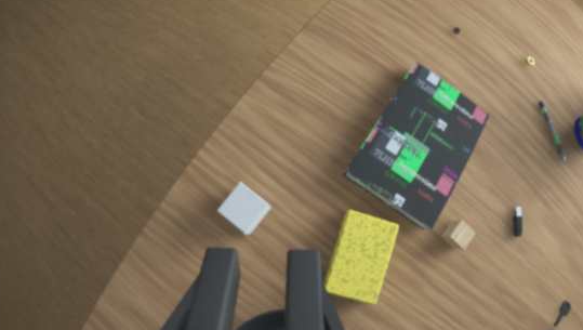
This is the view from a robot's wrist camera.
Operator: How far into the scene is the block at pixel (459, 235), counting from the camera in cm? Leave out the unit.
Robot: 35.5
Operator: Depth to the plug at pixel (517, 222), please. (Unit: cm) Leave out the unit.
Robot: 37.3
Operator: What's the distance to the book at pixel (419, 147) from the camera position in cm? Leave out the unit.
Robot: 37.5
